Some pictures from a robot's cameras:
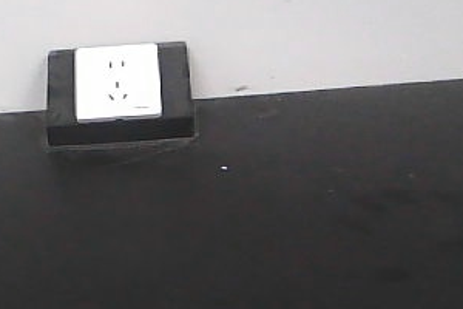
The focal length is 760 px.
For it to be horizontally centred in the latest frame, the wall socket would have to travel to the right.
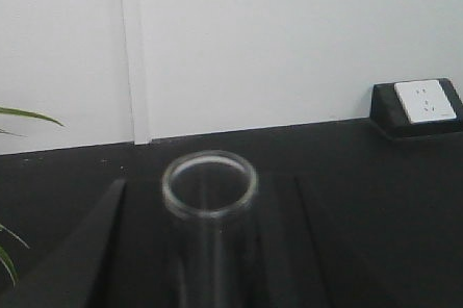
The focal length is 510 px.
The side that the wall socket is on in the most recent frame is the right.
